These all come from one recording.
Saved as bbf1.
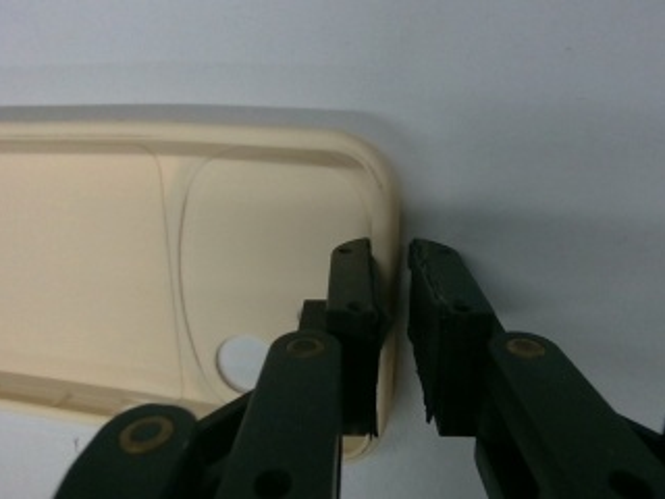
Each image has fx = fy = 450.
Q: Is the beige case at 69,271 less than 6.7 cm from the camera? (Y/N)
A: N.
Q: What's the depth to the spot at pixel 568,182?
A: Around 9.4 cm.
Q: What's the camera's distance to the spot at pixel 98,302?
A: Around 13.0 cm.
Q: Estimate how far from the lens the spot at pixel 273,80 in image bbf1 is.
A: Around 10.3 cm.
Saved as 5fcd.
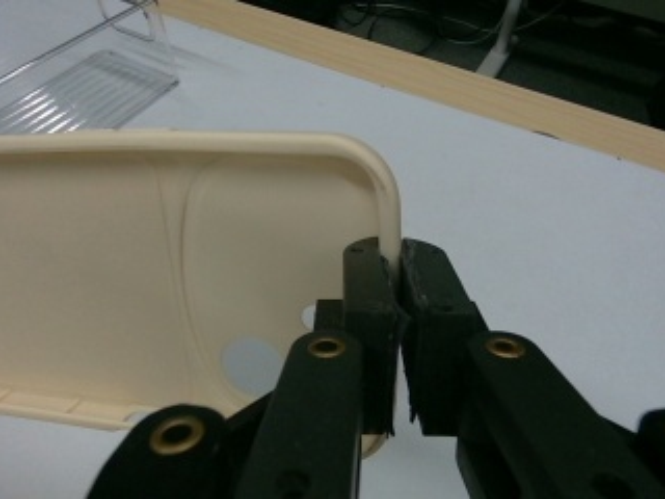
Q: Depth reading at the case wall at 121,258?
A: Around 13.7 cm.
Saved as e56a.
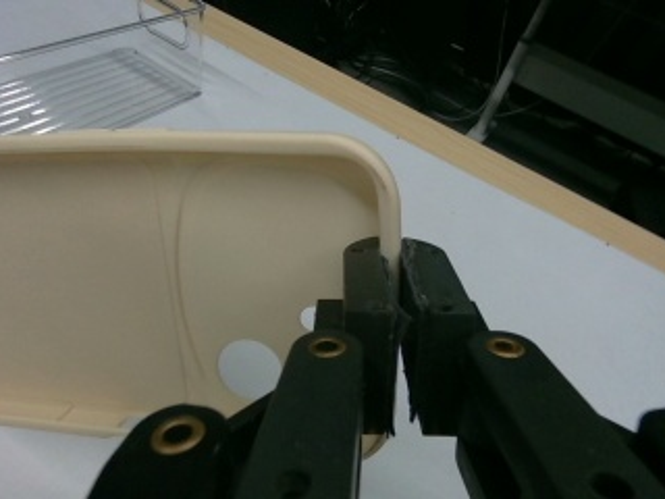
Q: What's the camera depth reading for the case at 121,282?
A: Around 13.5 cm.
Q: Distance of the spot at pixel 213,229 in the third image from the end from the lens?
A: Around 11.5 cm.
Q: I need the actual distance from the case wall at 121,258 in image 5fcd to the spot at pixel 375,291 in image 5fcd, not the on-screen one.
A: Around 9.0 cm.
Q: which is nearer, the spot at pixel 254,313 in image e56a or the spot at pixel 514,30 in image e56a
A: The spot at pixel 254,313 in image e56a.
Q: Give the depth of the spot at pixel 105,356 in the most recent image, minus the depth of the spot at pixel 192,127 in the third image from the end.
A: 4.3 cm.
